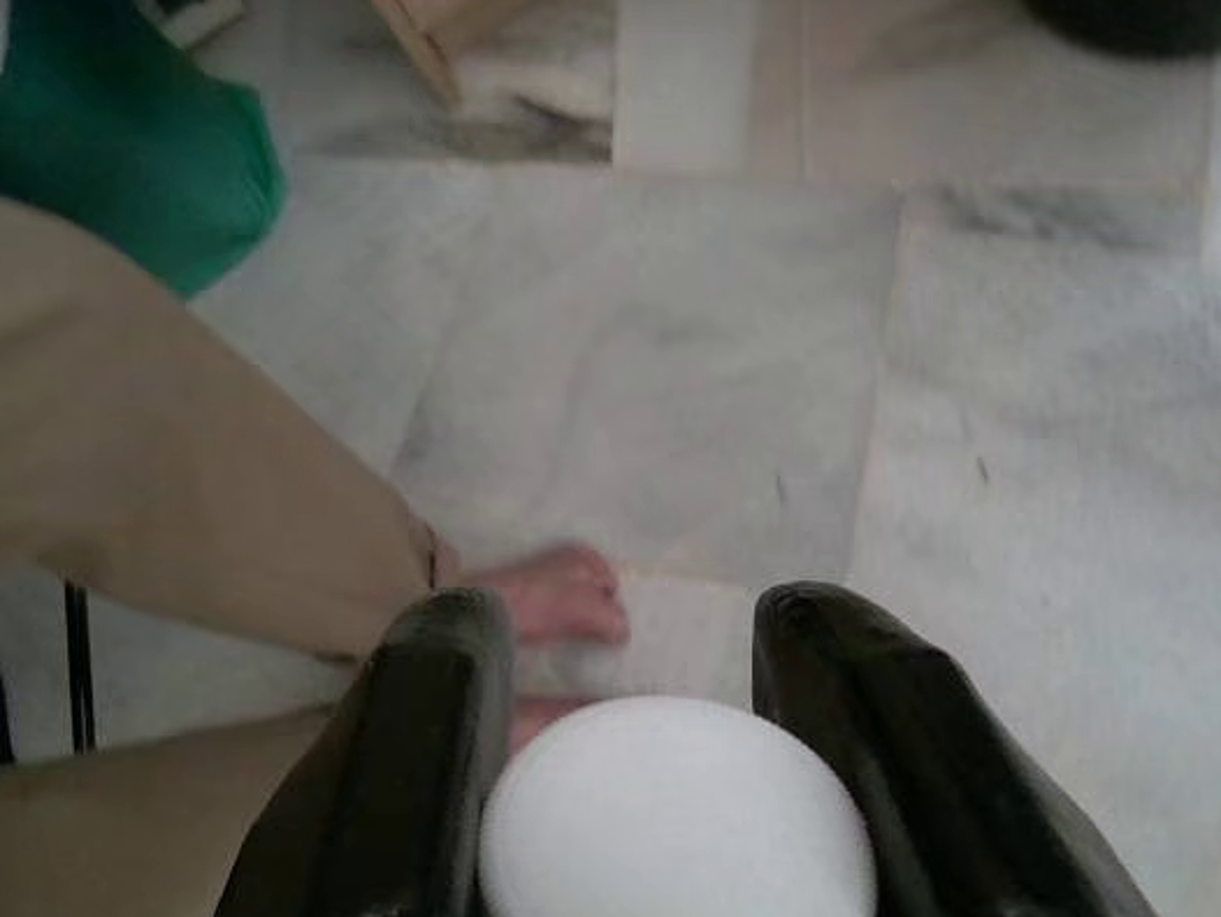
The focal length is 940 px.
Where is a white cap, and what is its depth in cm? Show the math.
Position in the image: (676, 874)
Opposite edges: (486, 901), (876, 901)
Apparent span = 876 - 486 = 390 px
True span: about 2.6 cm
Depth = focal length * true span / apparent span = 940 * 2.6 / 390 = 6.3 cm
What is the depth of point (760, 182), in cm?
74.1
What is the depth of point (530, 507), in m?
0.745
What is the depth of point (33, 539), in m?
0.316
